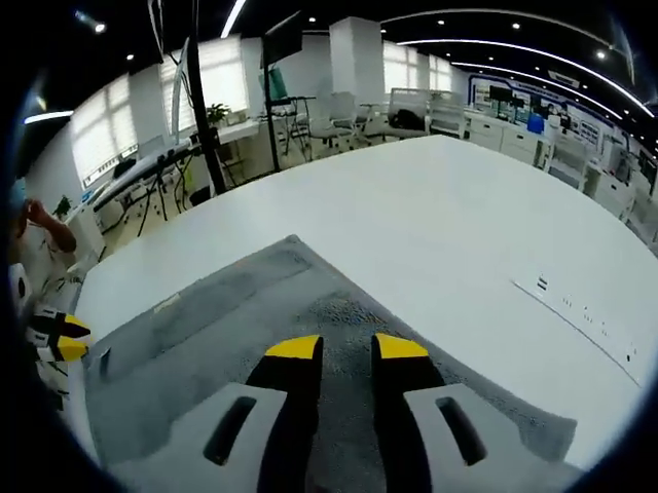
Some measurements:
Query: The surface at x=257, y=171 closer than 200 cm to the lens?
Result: No.
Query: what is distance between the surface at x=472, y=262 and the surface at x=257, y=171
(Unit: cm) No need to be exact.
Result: About 293 cm.
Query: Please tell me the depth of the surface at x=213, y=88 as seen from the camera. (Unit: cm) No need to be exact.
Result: About 279 cm.
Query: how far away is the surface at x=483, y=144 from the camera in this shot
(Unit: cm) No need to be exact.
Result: About 184 cm.
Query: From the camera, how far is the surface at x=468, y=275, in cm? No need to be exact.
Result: About 19 cm.
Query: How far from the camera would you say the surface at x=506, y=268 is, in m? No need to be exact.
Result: About 0.19 m.
